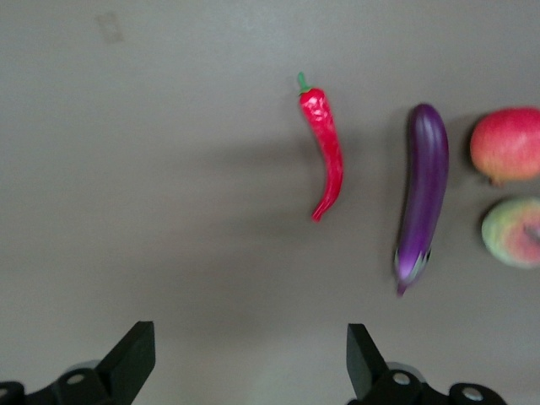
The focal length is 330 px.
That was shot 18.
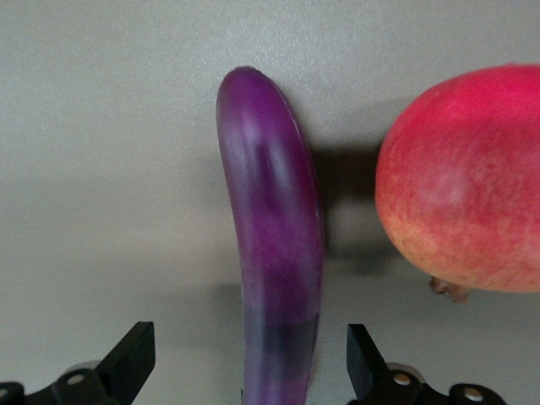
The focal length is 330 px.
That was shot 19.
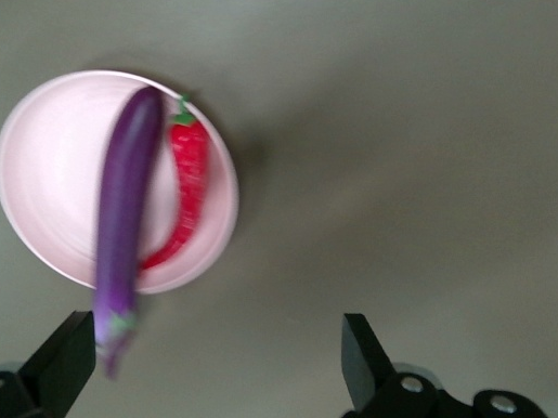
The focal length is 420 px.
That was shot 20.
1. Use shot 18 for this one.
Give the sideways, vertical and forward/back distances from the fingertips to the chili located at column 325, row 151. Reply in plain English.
7 centimetres to the right, 11 centimetres up and 22 centimetres forward to reach the chili located at column 325, row 151.
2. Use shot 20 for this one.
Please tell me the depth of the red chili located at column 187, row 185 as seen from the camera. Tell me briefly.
It's roughly 34 centimetres from the lens.
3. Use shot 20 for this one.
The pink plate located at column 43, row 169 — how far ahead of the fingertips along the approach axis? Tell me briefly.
Estimated 20 centimetres.
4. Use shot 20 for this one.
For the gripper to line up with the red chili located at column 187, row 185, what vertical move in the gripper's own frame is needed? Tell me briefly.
Estimate: 3 centimetres up.
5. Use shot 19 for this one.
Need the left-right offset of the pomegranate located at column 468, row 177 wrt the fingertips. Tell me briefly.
Maybe 7 centimetres to the right.
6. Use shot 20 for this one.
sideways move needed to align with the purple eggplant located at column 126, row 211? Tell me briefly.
Best guess: 9 centimetres to the left.
